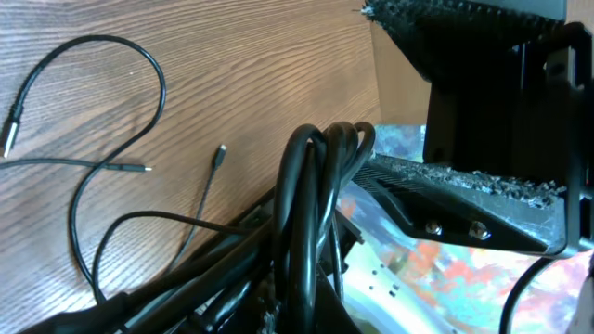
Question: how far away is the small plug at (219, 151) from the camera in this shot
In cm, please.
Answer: 40.8

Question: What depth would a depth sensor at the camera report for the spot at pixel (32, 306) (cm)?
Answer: 26.3

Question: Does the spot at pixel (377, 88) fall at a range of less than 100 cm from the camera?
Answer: yep

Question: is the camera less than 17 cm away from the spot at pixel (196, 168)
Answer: nope

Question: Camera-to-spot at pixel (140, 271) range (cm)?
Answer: 33.6

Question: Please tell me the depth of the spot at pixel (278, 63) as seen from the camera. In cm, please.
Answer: 49.5

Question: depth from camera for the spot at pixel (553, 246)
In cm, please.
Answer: 10.5

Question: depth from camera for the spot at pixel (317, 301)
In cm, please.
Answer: 7.0

